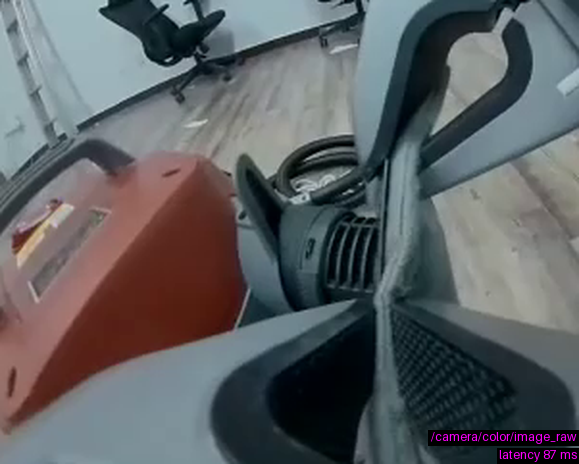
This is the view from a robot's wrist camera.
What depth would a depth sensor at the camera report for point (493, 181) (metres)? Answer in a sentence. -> I'd estimate 0.56 metres.
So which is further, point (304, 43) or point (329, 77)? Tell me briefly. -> Point (304, 43), I'd say.
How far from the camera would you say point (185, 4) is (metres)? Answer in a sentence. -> It's about 2.04 metres away.
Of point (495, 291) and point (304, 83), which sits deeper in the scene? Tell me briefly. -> Looks like point (304, 83).
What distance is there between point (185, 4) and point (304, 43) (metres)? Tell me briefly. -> Around 1.12 metres.
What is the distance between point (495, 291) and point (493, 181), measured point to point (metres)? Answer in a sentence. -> My estimate is 0.29 metres.
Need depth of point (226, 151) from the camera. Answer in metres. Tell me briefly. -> Depth: 1.21 metres.
